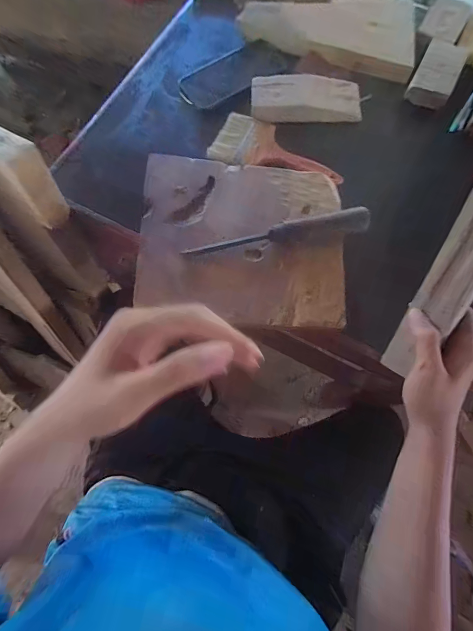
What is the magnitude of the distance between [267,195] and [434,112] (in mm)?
313

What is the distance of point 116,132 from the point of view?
0.47 meters

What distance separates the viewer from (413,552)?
12.46 inches

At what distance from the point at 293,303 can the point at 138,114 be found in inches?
14.82

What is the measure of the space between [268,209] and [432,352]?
0.25m

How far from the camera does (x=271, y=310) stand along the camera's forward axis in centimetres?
37.9

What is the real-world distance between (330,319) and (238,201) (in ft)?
0.64

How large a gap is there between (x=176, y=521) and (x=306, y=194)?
0.44 m

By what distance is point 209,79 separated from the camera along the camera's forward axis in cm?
50.0

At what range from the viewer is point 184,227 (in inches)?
15.76

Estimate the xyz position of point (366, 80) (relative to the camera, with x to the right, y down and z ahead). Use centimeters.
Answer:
(20.6, -37.1, 49.6)

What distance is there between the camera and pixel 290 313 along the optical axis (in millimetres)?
378

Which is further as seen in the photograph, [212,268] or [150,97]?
[150,97]

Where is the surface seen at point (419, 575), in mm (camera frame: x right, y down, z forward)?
(180, 257, 310)

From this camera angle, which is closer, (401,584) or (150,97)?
(401,584)

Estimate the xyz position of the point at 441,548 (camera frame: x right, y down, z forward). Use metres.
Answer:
(0.208, 0.237, 0.319)

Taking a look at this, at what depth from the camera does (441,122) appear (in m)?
0.48

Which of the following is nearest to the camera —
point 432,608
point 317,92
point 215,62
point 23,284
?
point 432,608

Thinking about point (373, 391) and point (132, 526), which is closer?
point (132, 526)

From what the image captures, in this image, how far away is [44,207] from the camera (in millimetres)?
394

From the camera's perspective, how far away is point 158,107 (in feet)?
1.58

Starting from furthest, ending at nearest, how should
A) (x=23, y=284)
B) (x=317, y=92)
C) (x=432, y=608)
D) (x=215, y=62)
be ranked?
(x=23, y=284), (x=215, y=62), (x=317, y=92), (x=432, y=608)

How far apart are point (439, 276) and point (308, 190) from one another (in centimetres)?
19.9
